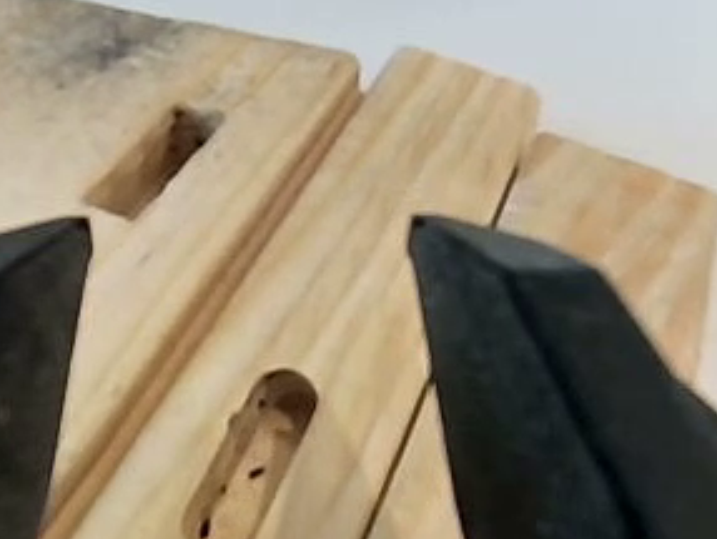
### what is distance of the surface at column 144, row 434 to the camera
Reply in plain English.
The surface at column 144, row 434 lies at roughly 112 mm from the camera.

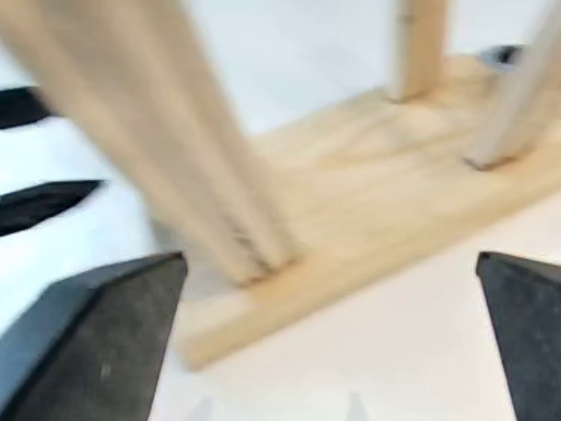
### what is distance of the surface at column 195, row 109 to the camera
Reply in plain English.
The surface at column 195, row 109 lies at roughly 135 mm from the camera.

